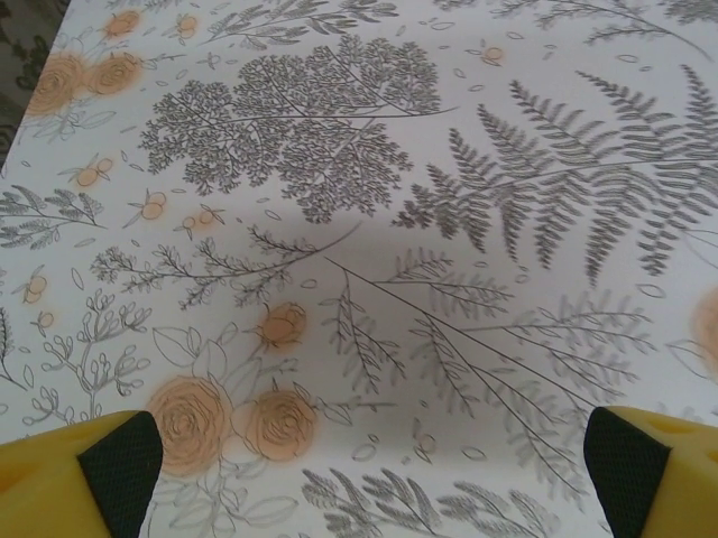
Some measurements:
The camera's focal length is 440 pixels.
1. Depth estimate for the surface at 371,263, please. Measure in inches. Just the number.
7.4
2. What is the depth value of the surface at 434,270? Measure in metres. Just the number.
0.181
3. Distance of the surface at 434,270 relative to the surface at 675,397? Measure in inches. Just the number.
3.8
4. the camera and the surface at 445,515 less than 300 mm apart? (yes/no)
Yes.
